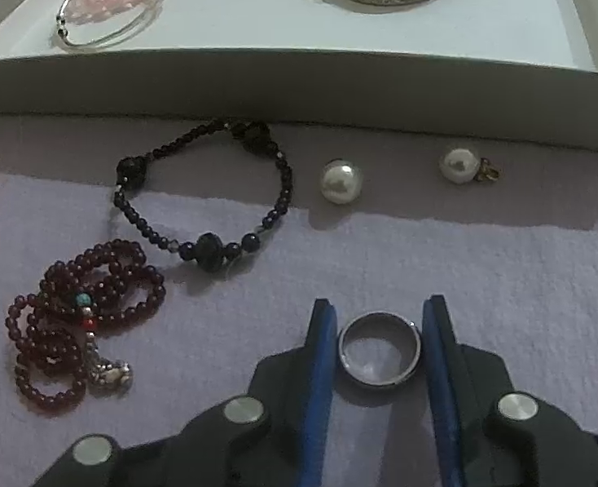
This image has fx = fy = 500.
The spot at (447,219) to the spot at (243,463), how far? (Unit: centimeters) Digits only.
10.0
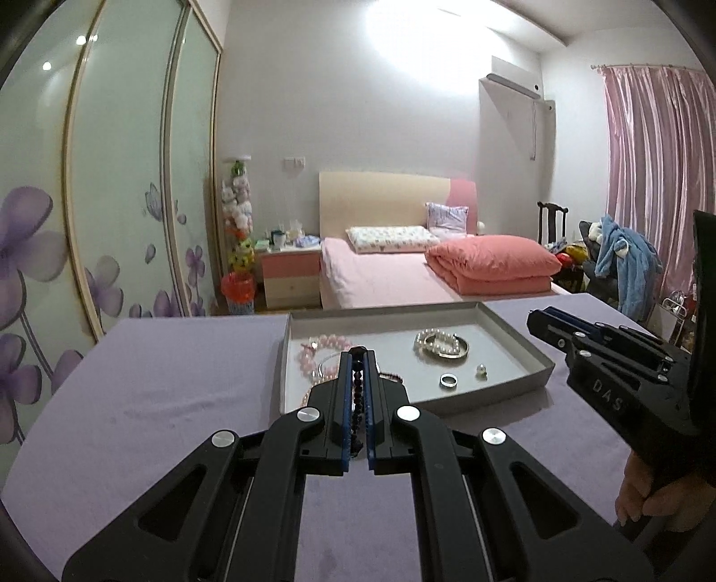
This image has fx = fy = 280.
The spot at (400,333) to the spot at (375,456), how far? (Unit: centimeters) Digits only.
36.5
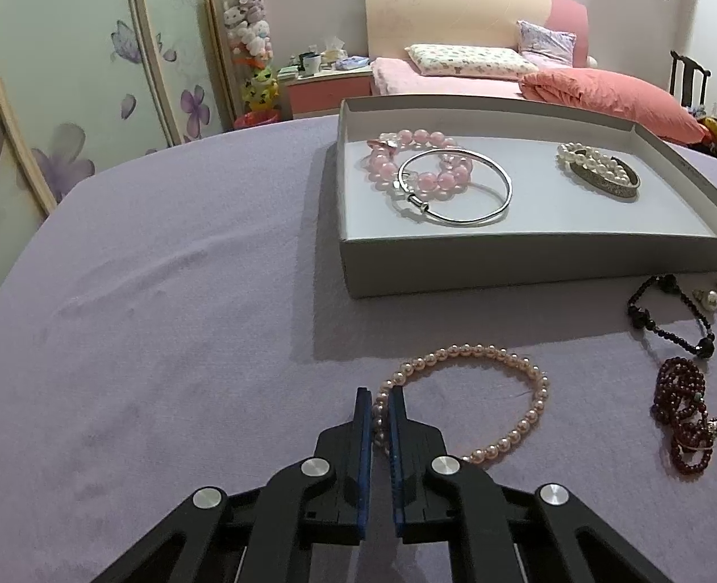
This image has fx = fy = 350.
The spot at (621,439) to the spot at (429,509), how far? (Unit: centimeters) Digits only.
10.2
